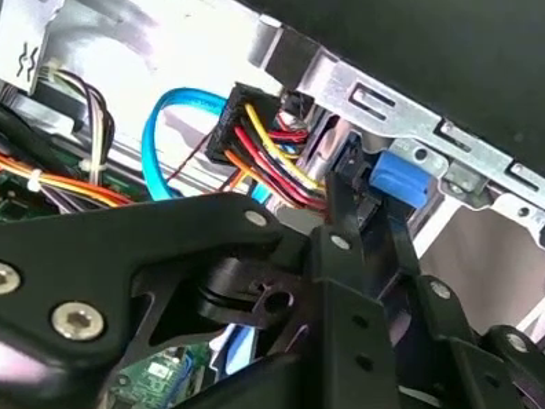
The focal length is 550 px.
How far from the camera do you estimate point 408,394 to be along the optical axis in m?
0.091

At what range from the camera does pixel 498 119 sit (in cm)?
12.6

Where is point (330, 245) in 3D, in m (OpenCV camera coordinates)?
(0.013, 0.009, 0.118)

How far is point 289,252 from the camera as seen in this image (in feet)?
0.383

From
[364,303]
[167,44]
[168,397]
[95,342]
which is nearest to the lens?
[95,342]

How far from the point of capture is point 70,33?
0.997 ft

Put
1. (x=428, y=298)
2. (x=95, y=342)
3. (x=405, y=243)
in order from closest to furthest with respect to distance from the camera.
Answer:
(x=95, y=342), (x=428, y=298), (x=405, y=243)

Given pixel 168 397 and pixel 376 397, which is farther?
pixel 168 397

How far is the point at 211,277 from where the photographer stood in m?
0.107

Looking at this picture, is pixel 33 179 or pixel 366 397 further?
pixel 33 179

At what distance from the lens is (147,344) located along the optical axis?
0.336 ft

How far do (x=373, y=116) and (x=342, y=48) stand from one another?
0.062 ft

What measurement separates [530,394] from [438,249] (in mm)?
196

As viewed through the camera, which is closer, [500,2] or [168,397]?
[500,2]

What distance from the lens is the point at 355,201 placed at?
15.1 centimetres

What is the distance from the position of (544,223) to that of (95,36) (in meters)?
0.247

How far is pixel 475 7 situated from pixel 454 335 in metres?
0.070

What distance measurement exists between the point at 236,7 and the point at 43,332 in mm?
85

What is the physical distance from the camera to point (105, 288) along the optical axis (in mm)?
79

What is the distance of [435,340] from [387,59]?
0.063m

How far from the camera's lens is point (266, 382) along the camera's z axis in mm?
80

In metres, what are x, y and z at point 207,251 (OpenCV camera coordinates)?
(-0.012, 0.009, 0.101)

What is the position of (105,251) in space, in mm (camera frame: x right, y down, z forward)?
(-26, 7, 86)
